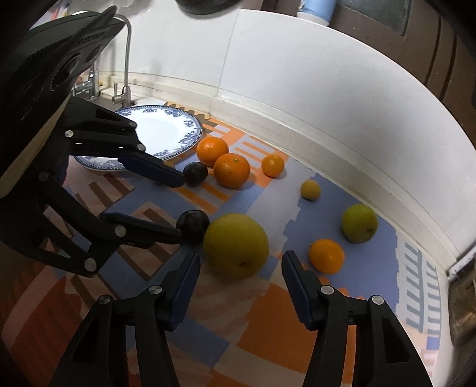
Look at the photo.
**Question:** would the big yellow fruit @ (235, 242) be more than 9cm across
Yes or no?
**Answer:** no

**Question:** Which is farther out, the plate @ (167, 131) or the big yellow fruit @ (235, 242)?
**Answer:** Farther: the plate

